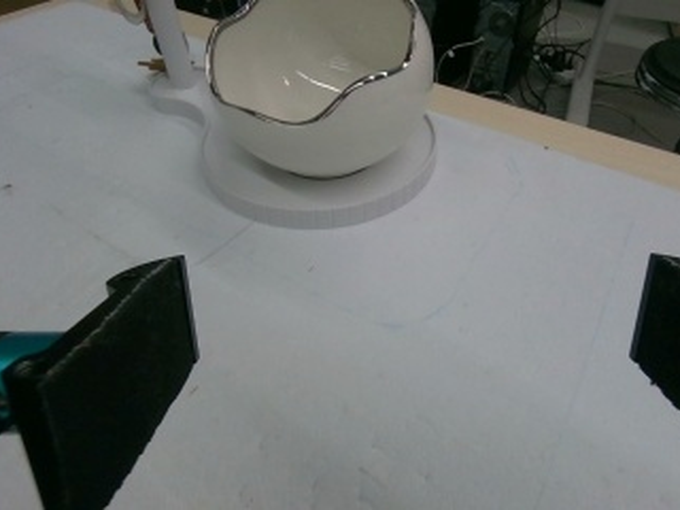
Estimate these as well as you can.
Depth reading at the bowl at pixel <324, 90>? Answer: 12.7 inches
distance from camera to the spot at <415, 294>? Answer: 9.6 inches
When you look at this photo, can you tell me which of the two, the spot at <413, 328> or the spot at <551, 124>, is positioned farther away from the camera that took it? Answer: The spot at <551, 124>
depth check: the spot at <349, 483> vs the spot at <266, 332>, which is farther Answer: The spot at <266, 332>
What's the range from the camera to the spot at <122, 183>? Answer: 12.5 inches
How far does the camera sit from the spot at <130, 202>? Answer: 12.0 inches
